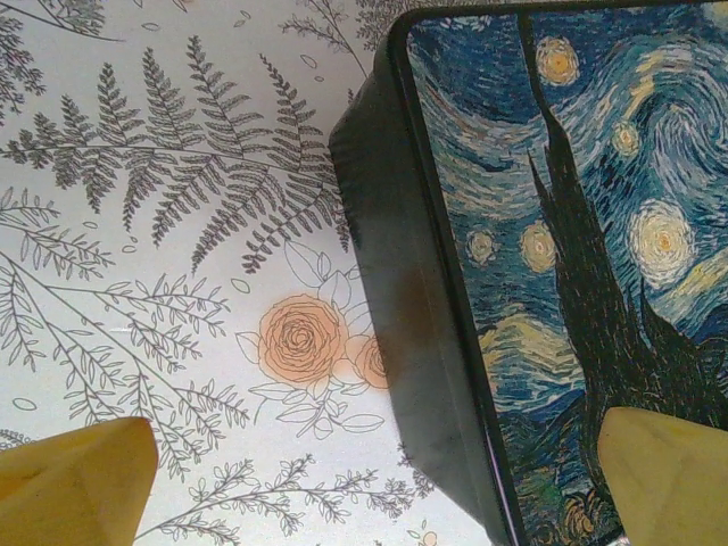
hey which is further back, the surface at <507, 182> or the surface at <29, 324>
the surface at <29, 324>
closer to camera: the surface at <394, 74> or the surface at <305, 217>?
the surface at <394, 74>
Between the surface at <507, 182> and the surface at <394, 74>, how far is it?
4.8 cm
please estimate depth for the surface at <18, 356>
16.6 cm
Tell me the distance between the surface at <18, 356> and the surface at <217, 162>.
10.8 cm
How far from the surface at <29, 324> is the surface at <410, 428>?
15.9 cm
